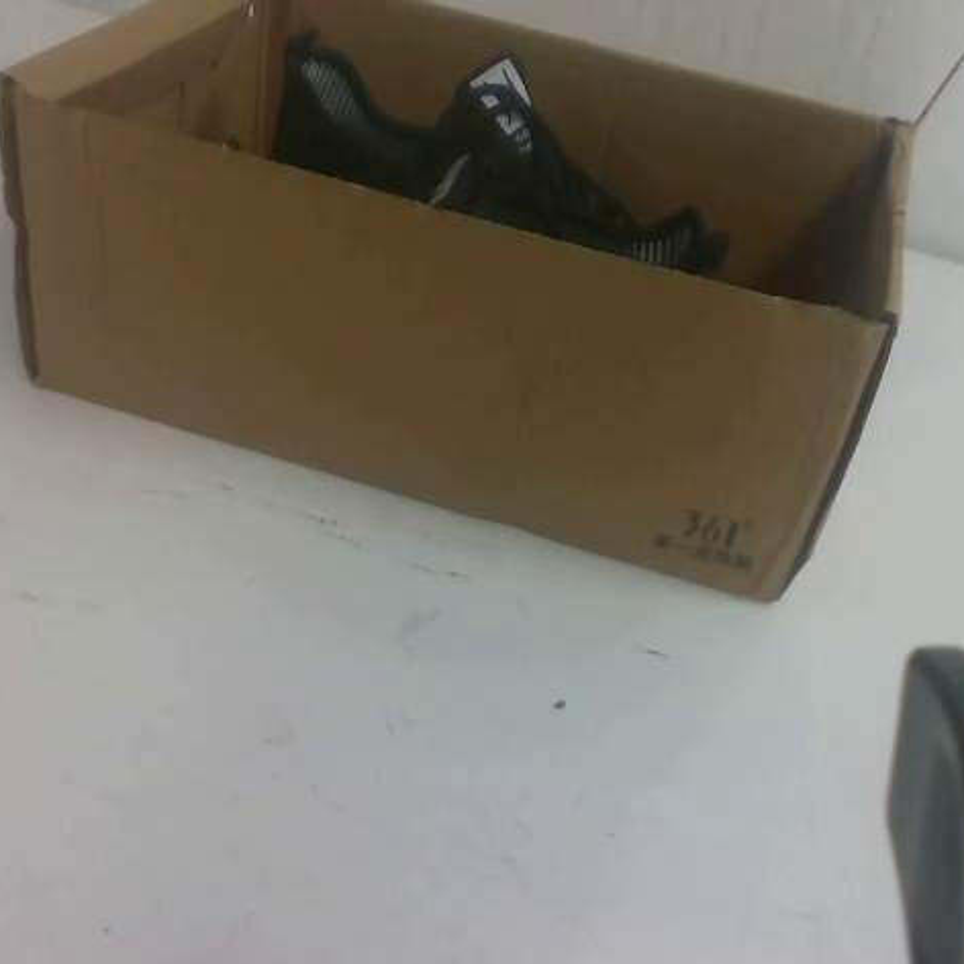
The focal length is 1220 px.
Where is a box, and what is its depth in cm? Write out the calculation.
Location: (431, 358)
Edges: (1, 159), (883, 370)
Span in pixels = √((883 - 1)² + (370 - 159)²) = 907 px
Physical span ≈ 32.7 cm
Distance from the camera = focal length × physical span / span in pixels = 1220 × 32.7 / 907 = 44.0 cm
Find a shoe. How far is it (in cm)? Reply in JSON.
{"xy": [493, 154], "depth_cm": 54.2}
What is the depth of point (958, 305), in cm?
70.3
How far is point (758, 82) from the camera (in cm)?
74.2
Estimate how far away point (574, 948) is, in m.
0.335
